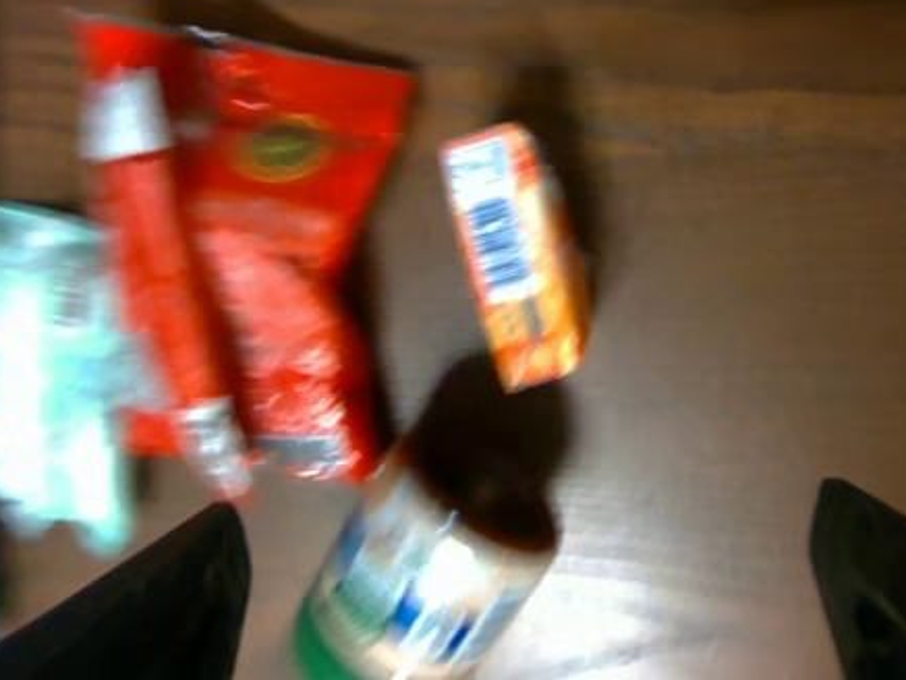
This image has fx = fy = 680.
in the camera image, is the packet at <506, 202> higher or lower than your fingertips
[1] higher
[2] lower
1
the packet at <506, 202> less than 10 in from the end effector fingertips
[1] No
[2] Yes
2
